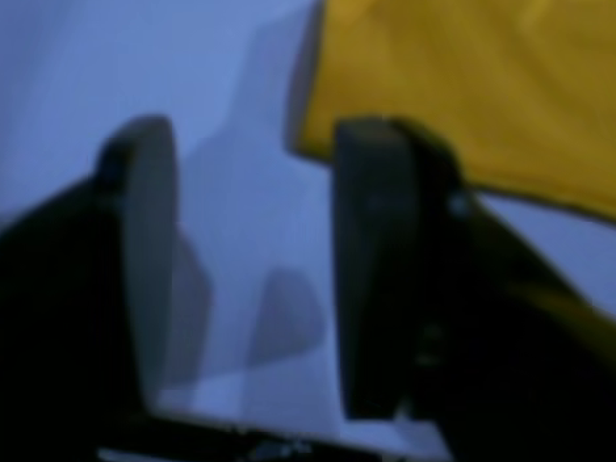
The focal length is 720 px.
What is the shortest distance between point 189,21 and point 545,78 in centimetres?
10.1

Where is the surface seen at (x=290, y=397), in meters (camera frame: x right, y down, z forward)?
(-0.004, 0.037, 0.163)

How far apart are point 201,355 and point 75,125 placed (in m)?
0.058

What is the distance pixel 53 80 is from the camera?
0.153m

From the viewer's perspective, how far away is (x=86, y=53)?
15.6 cm

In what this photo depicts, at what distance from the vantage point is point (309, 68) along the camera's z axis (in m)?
0.176

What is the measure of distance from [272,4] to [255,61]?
1.6cm

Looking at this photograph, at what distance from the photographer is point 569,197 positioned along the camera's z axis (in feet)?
0.651

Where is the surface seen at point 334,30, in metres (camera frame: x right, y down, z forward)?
(0.006, -0.051, 0.180)

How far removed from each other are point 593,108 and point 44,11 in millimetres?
150

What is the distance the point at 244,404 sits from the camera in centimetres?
15.9

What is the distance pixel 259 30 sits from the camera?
0.564ft

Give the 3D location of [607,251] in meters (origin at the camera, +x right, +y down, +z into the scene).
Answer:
(0.082, 0.005, 0.203)

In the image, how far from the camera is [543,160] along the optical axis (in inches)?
7.77

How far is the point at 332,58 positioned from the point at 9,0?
0.077 metres

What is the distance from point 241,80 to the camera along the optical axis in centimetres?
16.9

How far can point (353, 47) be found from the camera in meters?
0.181
